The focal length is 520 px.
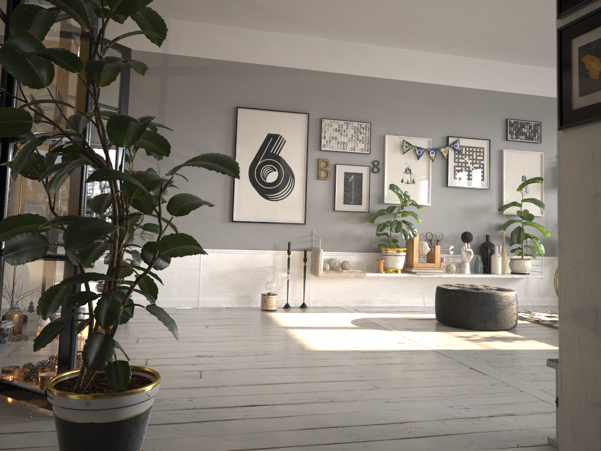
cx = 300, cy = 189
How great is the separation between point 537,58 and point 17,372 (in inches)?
246

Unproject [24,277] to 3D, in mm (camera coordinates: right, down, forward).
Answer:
(-1271, 403, 2396)

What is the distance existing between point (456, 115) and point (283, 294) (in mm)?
2968

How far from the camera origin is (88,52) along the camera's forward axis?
7.50ft

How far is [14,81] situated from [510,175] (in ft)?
18.1

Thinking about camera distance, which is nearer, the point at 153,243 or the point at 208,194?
the point at 153,243

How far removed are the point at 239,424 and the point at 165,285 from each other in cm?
331

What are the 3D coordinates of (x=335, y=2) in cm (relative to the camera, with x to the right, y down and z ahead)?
(33, -179, 495)

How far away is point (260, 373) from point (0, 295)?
140cm

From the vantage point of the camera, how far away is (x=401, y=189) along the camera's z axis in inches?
236

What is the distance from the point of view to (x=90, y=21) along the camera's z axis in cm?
176

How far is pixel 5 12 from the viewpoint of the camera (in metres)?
2.52

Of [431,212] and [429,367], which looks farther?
[431,212]

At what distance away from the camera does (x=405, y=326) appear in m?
4.58

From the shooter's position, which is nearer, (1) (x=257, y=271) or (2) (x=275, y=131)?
(1) (x=257, y=271)

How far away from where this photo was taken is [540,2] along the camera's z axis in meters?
4.83

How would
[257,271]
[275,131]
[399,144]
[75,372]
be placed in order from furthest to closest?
[399,144] > [275,131] > [257,271] > [75,372]

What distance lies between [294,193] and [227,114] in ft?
3.66

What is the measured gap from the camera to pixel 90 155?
1.79 m

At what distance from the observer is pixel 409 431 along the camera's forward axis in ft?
7.01

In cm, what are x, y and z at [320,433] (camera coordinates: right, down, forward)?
(8, 98, 209)

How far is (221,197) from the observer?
5.49 meters

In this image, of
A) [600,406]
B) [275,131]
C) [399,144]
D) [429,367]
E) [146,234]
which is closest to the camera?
[600,406]
